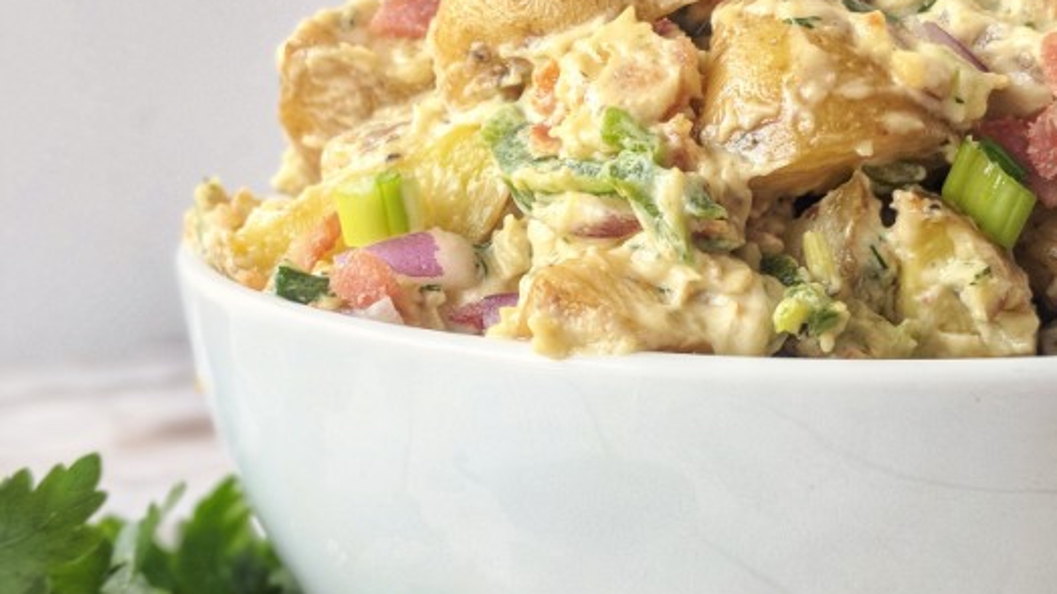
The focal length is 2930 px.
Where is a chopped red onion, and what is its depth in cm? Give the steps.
Pixel: (431, 257)
Edge pixels: (364, 247), (477, 269)
Apparent size = √((477 − 364)² + (269 − 247)²) = 115 px
Real size ≈ 1.3 cm
Distance from the camera = focal length × real size / apparent size = 2930 × 1.3 / 115 = 33.1 cm
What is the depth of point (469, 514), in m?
0.32
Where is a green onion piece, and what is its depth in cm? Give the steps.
Pixel: (989, 190)
Edge pixels: (965, 140), (1015, 239)
Apparent size = √((1015 − 965)² + (239 − 140)²) = 111 px
Real size ≈ 1.2 cm
Distance from the camera = focal length × real size / apparent size = 2930 × 1.2 / 111 = 31.7 cm
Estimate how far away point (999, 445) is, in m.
0.30
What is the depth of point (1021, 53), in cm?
32.9
